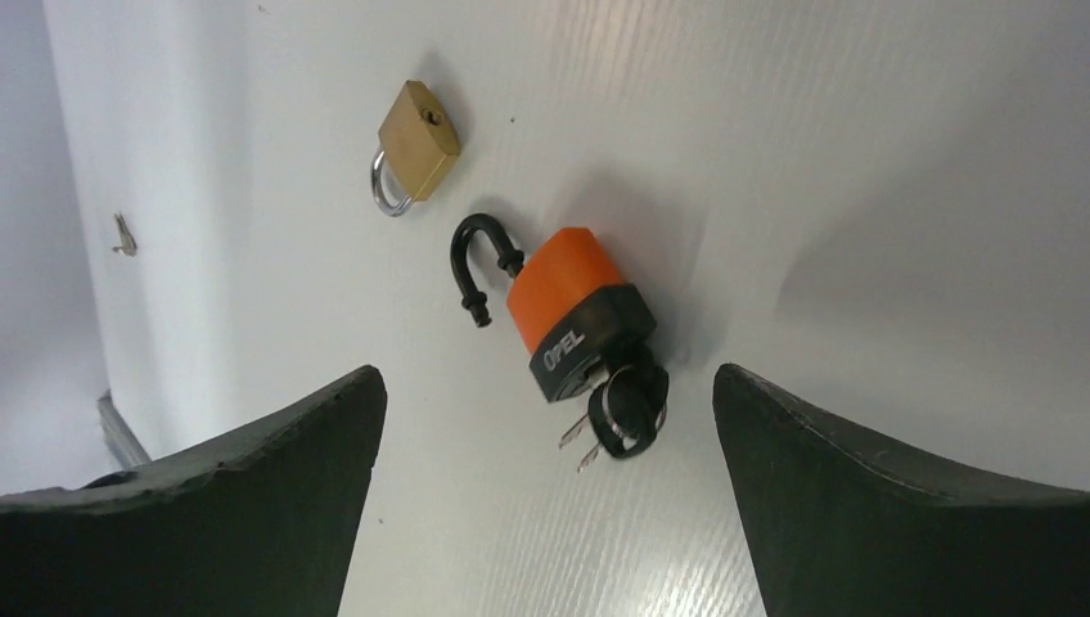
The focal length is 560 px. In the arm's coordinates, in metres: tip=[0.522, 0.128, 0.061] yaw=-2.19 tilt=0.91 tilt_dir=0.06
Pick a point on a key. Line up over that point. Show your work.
Key: at (626, 401)
Where the gripper would land: (591, 357)
Offset right in the picture ≈ 0.009 m
Offset up in the picture ≈ -0.013 m
Picture right, in the arm's axes = (cos(yaw), sin(yaw)) = (cos(-2.19), sin(-2.19)) = (-0.580, -0.814)
Picture up, in the arm's axes = (-sin(yaw), cos(yaw)) = (0.814, -0.580)
Move = offset right * picture right + offset up * picture up = 0.009 * (-0.580, -0.814) + (-0.013) * (0.814, -0.580) = (-0.016, 0.000) m
New position = tip + move = (0.522, 0.128) + (-0.016, 0.000) = (0.506, 0.128) m
Length of the move = sqrt((-0.016)^2 + 0.000^2) = 0.016 m
Lined up before moving (within 0.02 m)? 0.016 < 0.02, so yes
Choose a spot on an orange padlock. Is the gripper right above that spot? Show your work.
Orange padlock: at (575, 309)
Where the gripper would land: (591, 357)
Offset right in the picture ≈ -0.007 m
Offset up in the picture ≈ 0.013 m
Picture right, in the arm's axes = (cos(yaw), sin(yaw)) = (cos(-2.19), sin(-2.19)) = (-0.580, -0.814)
Picture up, in the arm's axes = (-sin(yaw), cos(yaw)) = (0.814, -0.580)
Move = offset right * picture right + offset up * picture up = -0.007 * (-0.580, -0.814) + 0.013 * (0.814, -0.580) = (0.015, -0.002) m
New position = tip + move = (0.522, 0.128) + (0.015, -0.002) = (0.537, 0.126) m
Length of the move = sqrt(0.015^2 + (-0.002)^2) = 0.015 m
Lined up (within 0.02 m)? 0.015 < 0.02, so yes
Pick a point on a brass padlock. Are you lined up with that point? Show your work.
Brass padlock: at (419, 139)
Where the gripper would land: (591, 357)
Offset right in the picture ≈ -0.092 m
Offset up in the picture ≈ 0.068 m
Picture right, in the arm's axes = (cos(yaw), sin(yaw)) = (cos(-2.19), sin(-2.19)) = (-0.580, -0.814)
Picture up, in the arm's axes = (-sin(yaw), cos(yaw)) = (0.814, -0.580)
Move = offset right * picture right + offset up * picture up = -0.092 * (-0.580, -0.814) + 0.068 * (0.814, -0.580) = (0.109, 0.035) m
New position = tip + move = (0.522, 0.128) + (0.109, 0.035) = (0.631, 0.163) m
Length of the move = sqrt(0.109^2 + 0.035^2) = 0.114 m
Lined up (within 0.02 m)? 0.114 >= 0.02, so no
